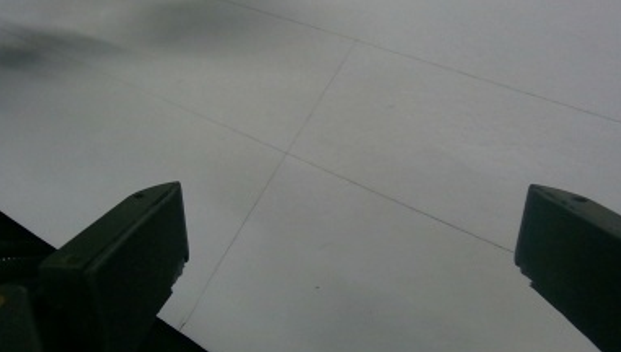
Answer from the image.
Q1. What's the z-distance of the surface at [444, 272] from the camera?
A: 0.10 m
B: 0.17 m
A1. B

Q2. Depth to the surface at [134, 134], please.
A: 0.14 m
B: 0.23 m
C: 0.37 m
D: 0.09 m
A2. B

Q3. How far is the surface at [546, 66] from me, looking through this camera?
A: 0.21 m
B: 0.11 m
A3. A

